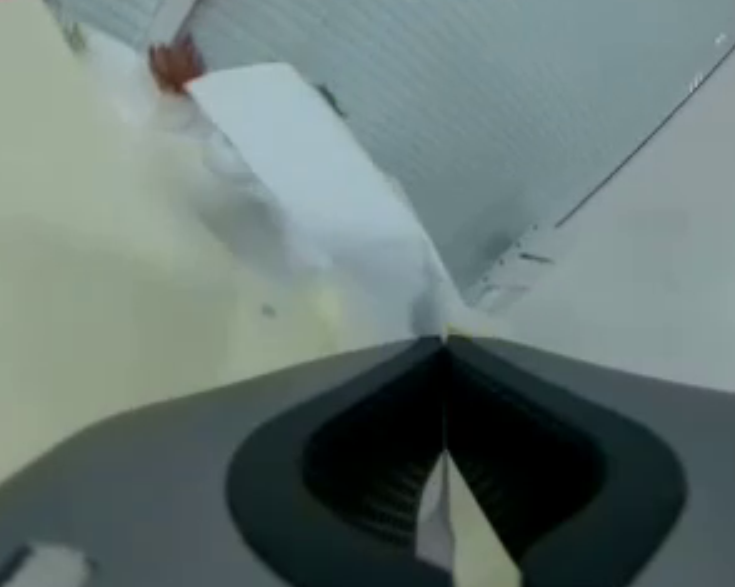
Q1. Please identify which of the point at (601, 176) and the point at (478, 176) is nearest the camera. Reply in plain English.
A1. the point at (478, 176)

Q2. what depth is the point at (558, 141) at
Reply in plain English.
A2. 719 mm from the camera.

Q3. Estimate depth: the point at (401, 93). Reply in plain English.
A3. The point at (401, 93) sits about 532 mm away.

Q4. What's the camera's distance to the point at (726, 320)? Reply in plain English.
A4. Maybe 787 mm.

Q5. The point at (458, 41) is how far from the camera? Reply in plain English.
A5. I'd say 467 mm.

